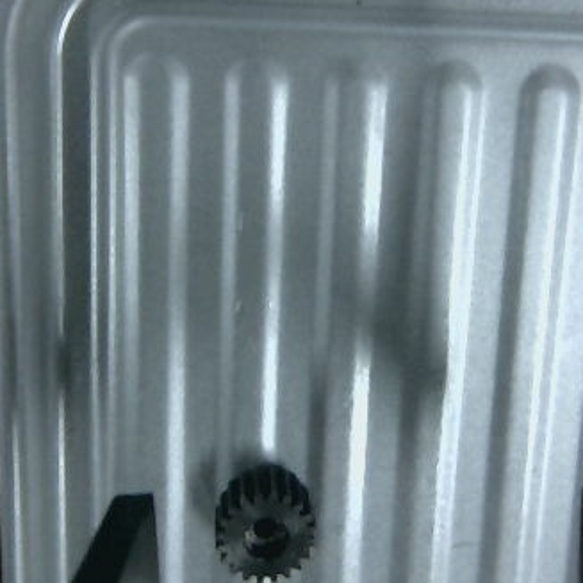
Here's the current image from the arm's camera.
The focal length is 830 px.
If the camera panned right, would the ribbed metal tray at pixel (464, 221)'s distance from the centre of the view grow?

no

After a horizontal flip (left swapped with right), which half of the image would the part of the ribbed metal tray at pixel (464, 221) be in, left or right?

left

